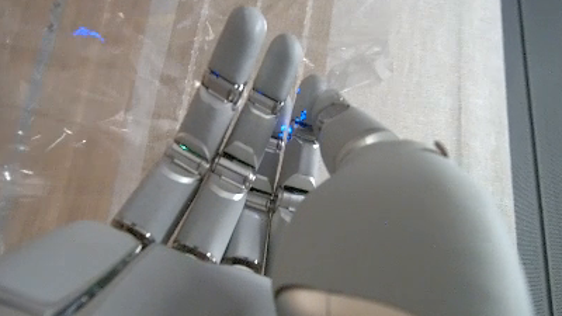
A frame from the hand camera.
Question: Is pixel (187, 93) more than 77cm from where the picture was taken?
Answer: no

Question: Is pixel (545, 79) more than 99cm from where the picture was taken?
Answer: yes

Question: Is pixel (122, 166) more than 100cm from where the picture was taken?
Answer: no

Question: Is pixel (481, 62) more than 50cm from where the picture was taken?
Answer: yes

Question: Is pixel (163, 94) more than 90cm from where the picture was taken?
Answer: no

